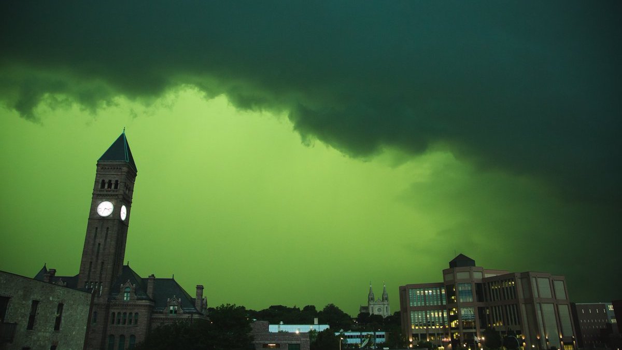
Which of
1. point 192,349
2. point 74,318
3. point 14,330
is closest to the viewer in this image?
point 14,330

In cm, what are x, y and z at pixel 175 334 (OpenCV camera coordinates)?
(-2212, 2605, 6981)

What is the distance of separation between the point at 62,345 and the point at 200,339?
1084 inches

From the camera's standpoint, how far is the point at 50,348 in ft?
136

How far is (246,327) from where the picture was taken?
7194 centimetres

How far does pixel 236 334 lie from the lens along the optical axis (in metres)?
69.1

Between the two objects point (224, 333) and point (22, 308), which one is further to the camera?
point (224, 333)

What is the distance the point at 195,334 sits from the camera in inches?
2709

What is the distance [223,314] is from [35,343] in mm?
34159

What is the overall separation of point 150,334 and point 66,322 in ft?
115

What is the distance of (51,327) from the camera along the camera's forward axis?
136ft

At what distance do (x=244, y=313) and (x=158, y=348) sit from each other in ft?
47.5

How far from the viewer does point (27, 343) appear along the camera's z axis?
3828 centimetres

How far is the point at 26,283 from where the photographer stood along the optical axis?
125ft

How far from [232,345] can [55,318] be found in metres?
32.0

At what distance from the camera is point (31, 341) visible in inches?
1526

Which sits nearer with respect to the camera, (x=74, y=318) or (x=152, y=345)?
(x=74, y=318)

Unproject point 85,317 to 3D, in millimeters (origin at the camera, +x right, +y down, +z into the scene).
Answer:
(-24789, 15632, 47094)

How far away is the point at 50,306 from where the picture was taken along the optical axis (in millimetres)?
41219

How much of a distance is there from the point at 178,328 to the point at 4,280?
127 ft

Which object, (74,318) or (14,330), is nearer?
(14,330)

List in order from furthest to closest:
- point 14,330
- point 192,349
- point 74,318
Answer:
point 192,349 > point 74,318 > point 14,330

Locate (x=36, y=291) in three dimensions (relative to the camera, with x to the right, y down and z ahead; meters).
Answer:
(-25.27, 10.67, 39.31)
